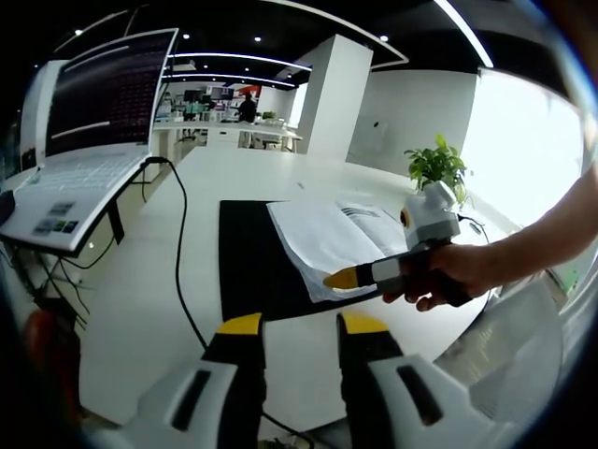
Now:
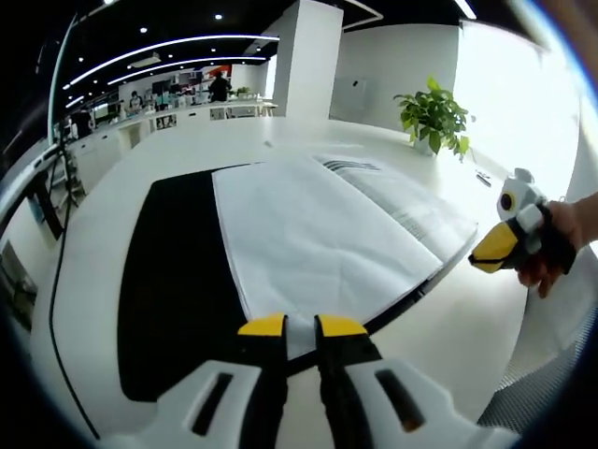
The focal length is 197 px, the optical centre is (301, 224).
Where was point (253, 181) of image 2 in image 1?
[296, 215]
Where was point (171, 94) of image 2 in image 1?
[200, 104]
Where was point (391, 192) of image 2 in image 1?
[383, 234]
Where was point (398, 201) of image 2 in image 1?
[386, 241]
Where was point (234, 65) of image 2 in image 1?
[263, 87]
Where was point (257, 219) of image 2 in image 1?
[301, 240]
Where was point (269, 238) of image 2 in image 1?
[309, 251]
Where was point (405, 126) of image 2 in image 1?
[412, 177]
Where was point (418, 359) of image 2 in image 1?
[382, 320]
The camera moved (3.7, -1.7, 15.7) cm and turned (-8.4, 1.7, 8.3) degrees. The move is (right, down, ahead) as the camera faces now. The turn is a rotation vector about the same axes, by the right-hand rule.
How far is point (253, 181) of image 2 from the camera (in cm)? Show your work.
Same point in image 1: (296, 215)
Lens distortion: small
With the camera's turn undone = (296, 215) rotated by (8.4, -1.7, -8.3) degrees = (287, 187)
Disparity in x = 287 - 253 = 34 px
Pixels from centre = 287 - 301 = -14 px
Depth = (focal length · move right - pixels from centre · move ahead) / disparity = (197 · 3.7 - (-14) · 15.7) / 34 = (728.9 - (-219.8)) / 34 = 948.7 / 34 = 27.9 cm
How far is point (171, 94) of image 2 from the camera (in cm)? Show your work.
Same point in image 1: (200, 104)
Lens distortion: too large to triangulate
Depth ≈ 343.3 cm
